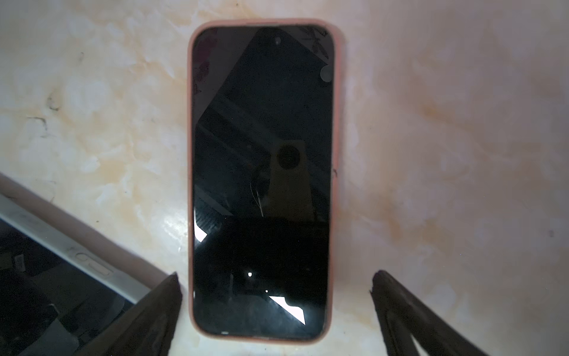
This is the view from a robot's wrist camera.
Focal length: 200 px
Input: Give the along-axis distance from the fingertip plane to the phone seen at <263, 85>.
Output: 47 mm
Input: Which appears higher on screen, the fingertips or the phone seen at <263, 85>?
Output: the phone seen at <263, 85>
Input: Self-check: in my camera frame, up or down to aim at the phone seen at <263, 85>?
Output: up
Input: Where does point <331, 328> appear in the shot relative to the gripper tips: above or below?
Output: below
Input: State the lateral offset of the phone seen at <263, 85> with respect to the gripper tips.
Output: 8 mm left
